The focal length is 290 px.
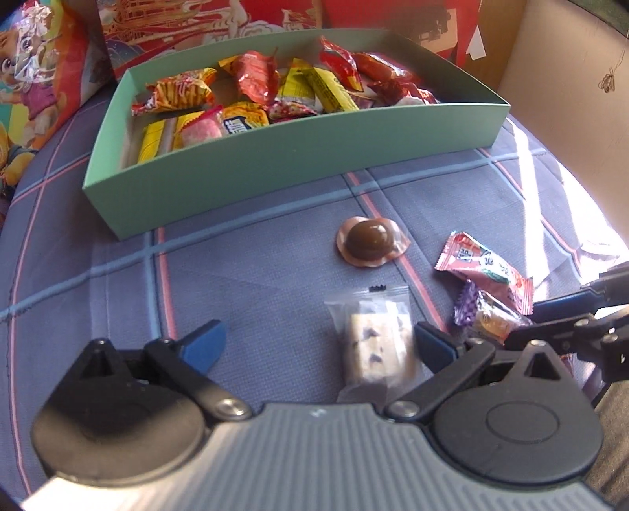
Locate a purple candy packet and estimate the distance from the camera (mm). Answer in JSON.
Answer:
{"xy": [485, 318], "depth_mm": 150}

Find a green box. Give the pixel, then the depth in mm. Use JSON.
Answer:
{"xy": [274, 165], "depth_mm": 195}

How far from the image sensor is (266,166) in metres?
0.192

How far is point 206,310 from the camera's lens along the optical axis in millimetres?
163

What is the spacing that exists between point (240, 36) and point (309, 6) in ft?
0.383

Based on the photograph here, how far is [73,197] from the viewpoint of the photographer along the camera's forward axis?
0.209 metres

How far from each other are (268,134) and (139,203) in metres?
0.098

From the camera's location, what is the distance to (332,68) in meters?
0.295

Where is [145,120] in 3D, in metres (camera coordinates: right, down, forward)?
(-0.194, -0.150, 0.265)

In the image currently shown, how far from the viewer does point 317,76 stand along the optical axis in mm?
250

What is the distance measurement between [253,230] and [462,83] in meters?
0.297

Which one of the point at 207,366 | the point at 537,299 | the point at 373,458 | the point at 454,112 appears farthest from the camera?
the point at 454,112

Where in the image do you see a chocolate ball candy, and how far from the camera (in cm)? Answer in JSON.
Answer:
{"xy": [370, 242], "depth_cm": 18.0}

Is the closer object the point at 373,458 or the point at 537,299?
the point at 373,458

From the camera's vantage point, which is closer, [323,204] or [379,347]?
[379,347]

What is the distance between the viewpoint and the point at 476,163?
9.93 inches

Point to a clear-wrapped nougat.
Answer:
(377, 342)

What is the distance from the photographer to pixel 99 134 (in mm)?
169

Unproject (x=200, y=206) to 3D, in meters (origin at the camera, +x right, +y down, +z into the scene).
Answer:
(-0.083, -0.033, 0.196)

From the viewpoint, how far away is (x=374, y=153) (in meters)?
0.222

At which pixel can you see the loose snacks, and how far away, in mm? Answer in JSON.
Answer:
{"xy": [489, 270], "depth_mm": 163}

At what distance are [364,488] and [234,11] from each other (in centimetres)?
47.9
